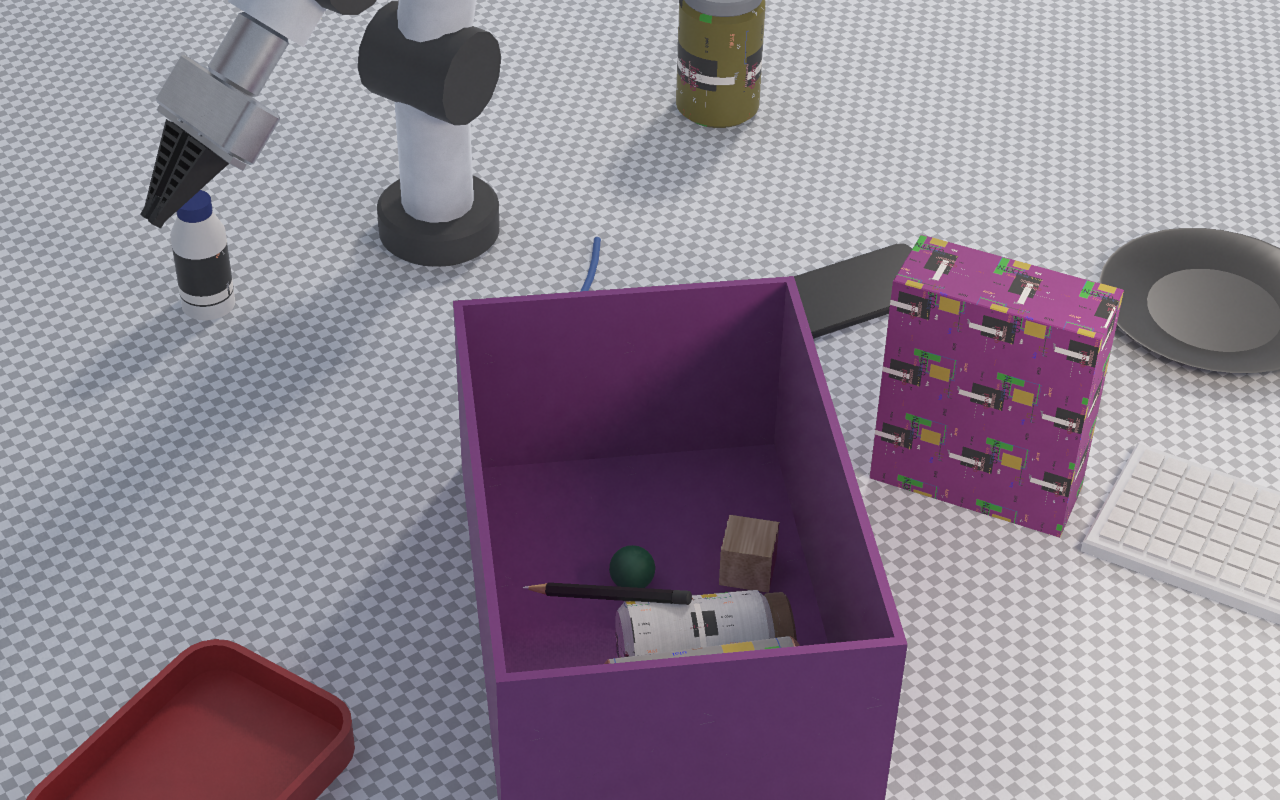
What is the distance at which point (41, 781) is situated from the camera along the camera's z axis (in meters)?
1.428

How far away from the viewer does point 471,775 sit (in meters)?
1.474

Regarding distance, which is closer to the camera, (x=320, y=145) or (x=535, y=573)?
(x=535, y=573)

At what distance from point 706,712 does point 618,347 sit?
37.3 centimetres

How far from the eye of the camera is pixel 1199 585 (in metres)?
1.606

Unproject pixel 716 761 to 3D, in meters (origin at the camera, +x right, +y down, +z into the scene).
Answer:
(0.050, 0.237, 1.394)

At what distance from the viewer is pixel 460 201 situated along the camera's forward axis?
189.1 cm

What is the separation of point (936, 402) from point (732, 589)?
0.212m

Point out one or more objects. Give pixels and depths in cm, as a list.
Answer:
- block [748,553]: 158.2 cm
- pencil [613,593]: 150.4 cm

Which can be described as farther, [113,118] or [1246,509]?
[113,118]

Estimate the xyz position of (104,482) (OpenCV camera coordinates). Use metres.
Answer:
(-0.424, 0.065, 1.688)

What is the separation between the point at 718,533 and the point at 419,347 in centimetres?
33.5

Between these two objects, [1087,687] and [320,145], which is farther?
[320,145]

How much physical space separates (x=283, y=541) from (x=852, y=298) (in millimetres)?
550

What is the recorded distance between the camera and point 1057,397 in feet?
5.163

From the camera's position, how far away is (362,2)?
1570 millimetres

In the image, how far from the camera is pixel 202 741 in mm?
1489

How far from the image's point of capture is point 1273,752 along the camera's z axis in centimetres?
150.0
